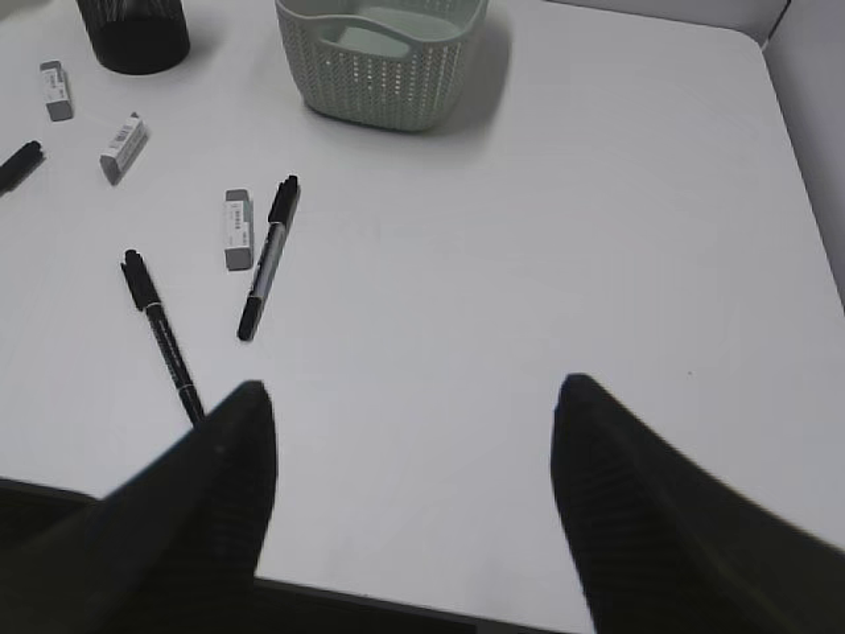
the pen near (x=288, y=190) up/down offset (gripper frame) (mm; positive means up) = -51
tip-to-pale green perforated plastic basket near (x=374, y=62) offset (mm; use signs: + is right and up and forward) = -24, 31, 385
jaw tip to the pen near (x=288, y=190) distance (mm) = 362
